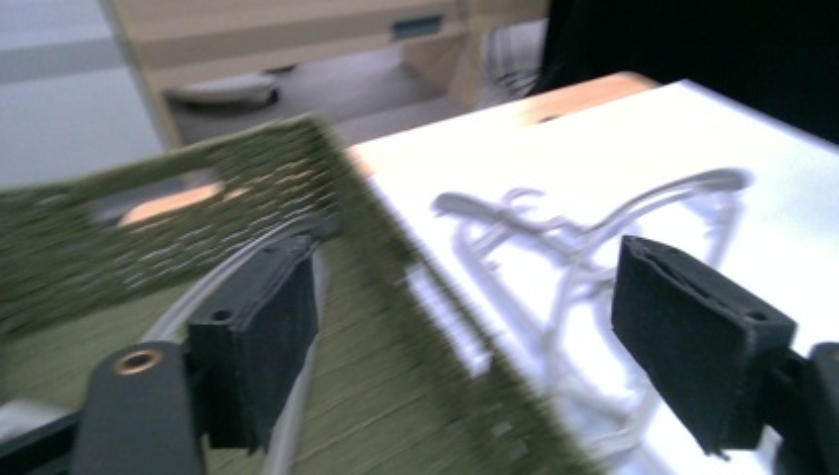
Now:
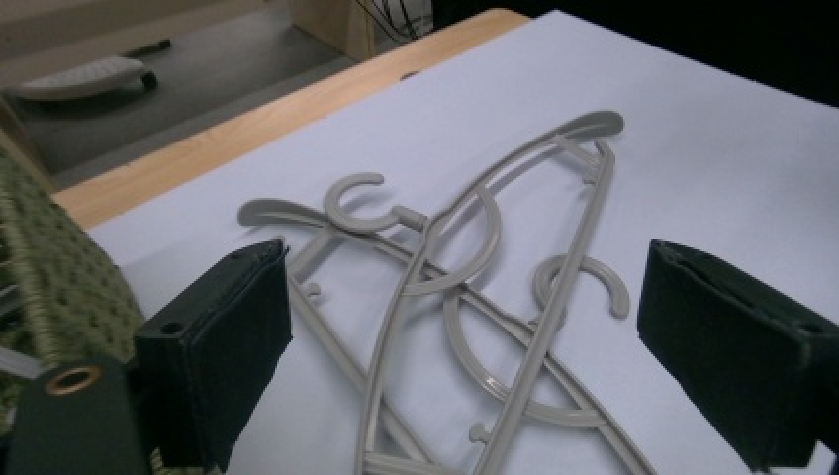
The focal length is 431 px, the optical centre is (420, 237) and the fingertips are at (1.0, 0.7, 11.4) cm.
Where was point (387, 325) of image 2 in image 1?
[560, 300]
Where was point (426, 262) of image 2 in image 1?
[583, 259]
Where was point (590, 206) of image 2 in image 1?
[721, 242]
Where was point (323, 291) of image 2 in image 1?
[499, 269]
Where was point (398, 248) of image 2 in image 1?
[559, 245]
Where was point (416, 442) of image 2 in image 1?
[585, 385]
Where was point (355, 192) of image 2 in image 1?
[522, 200]
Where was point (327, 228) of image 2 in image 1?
[502, 222]
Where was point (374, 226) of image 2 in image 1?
[542, 226]
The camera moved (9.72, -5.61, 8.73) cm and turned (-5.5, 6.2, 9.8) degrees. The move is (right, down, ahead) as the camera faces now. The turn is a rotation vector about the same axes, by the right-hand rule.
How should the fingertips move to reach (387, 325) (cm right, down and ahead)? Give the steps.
Same point in image 1: (560, 300)
Lens distortion: small
With the camera's turn undone = (560, 300) rotated by (5.5, -6.2, -9.8) degrees = (514, 237)
Disparity in x = 514 − 387 = 127 px
Pixels from centre = 514 − 420 = 94 px
Depth = (focal length × move right − pixels from centre × move ahead) / disparity = (431 × 9.72 − 94 × 8.73) / 127 = (4189.32 − 820.62) / 127 = 3368.7 / 127 = 26.5 cm
Right of the camera = (x − centre x) × depth / focal length = (387 − 420) × 26.5 / 431 = -2.0 cm
Down from the camera = (y − centre y) × depth / focal length = (325 − 237) × 26.5 / 431 = 5.4 cm
Offset = (right, down, depth) − fingertips = (-2.0, 5.4, 26.5) − (1.0, 0.7, 11.4) = (-3.0, 4.7, 15.1) cm
Would the fingertips close on that exact spot? no
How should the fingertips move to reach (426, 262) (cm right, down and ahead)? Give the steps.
Same point in image 1: (583, 259)
Lens distortion: small
With the camera's turn undone = (583, 259) rotated by (5.5, -6.2, -9.8) degrees = (530, 194)
Disparity in x = 530 − 426 = 104 px
Pixels from centre = 530 − 420 = 110 px
Depth = (focal length × move right − pixels from centre × move ahead) / disparity = (431 × 9.72 − 110 × 8.73) / 104 = (4189.32 − 960.3) / 104 = 3229.02 / 104 = 31.0 cm
Right of the camera = (x − centre x) × depth / focal length = (426 − 420) × 31.0 / 431 = 0.4 cm
Down from the camera = (y − centre y) × depth / focal length = (262 − 237) × 31.0 / 431 = 1.8 cm
Offset = (right, down, depth) − fingertips = (0.4, 1.8, 31.0) − (1.0, 0.7, 11.4) = (-0.6, 1.1, 19.6) cm
Would the fingertips close on that exact spot? no
